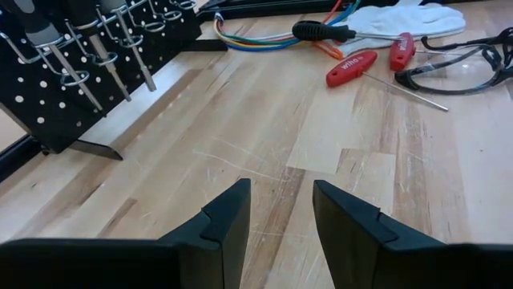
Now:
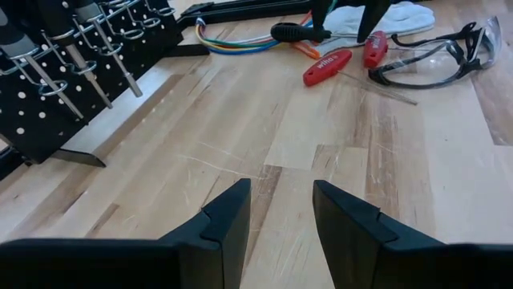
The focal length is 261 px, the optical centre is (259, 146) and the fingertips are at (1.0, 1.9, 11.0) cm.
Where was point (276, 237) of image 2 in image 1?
[300, 243]
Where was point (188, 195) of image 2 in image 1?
[207, 193]
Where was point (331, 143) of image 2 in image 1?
[356, 147]
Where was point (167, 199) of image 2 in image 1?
[185, 196]
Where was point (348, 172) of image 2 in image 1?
[375, 178]
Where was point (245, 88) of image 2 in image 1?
[265, 87]
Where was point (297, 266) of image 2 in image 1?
[323, 274]
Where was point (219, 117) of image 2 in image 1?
[238, 115]
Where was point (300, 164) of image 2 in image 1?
[324, 167]
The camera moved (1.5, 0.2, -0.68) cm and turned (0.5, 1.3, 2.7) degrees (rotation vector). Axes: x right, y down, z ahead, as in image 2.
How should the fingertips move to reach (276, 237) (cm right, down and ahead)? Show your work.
Same point in image 1: (300, 243)
Lens distortion: small
Corrected for the turn = (300, 243) rotated by (-0.5, -1.3, -2.7) degrees = (299, 243)
Shift in x = 299 - 276 = 23 px
Pixels from centre = 299 - 259 = 40 px
Depth = (focal length * move right - pixels from centre * move ahead) / shift = (261 * 1.5 - 40 * (-0.68)) / 23 = (391.5 - (-27.2)) / 23 = 418.7 / 23 = 18.2 cm
Right of the camera = (x - centre x) * depth / focal length = (276 - 259) * 18.2 / 261 = 1.2 cm
Down from the camera = (y - centre y) * depth / focal length = (237 - 146) * 18.2 / 261 = 6.3 cm
From the fingertips = (right, down, depth) - fingertips = (1.2, 6.3, 18.2) - (1.0, 1.9, 11.0) = (0.2, 4.4, 7.2) cm
Would closing now pinch that exact spot? no
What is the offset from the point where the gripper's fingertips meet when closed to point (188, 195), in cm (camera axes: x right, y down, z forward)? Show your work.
Same point in image 1: (207, 193)
Lens distortion: small
Corrected for the turn = (207, 193) rotated by (-0.5, -1.3, -2.7) degrees = (203, 198)
Shift in x = 203 - 188 = 15 px
Pixels from centre = 203 - 259 = -56 px
Depth = (focal length * move right - pixels from centre * move ahead) / shift = (261 * 1.5 - (-56) * (-0.68)) / 15 = (391.5 - 38.08) / 15 = 353.42 / 15 = 23.6 cm
Right of the camera = (x - centre x) * depth / focal length = (188 - 259) * 23.6 / 261 = -6.4 cm
Down from the camera = (y - centre y) * depth / focal length = (195 - 146) * 23.6 / 261 = 4.4 cm
From the fingertips = (right, down, depth) - fingertips = (-6.4, 4.4, 23.6) - (1.0, 1.9, 11.0) = (-7.4, 2.5, 12.6) cm
Would closing now pinch that exact spot? no
